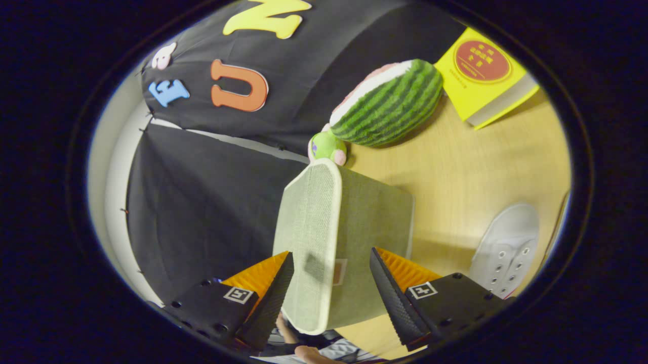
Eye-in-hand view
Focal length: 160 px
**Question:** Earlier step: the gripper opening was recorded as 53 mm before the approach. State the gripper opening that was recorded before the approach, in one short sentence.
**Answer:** The recorded gripper opening was 53 mm.

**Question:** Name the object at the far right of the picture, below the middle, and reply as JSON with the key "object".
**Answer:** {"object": "white shoe"}

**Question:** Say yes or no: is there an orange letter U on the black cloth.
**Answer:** Yes, there is.

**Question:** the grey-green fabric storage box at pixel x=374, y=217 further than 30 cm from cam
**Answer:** No

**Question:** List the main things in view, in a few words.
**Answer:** Fabric box, watermelon plush, small green toy, yellow book, shoe, colourful letters, black cloth, gripper

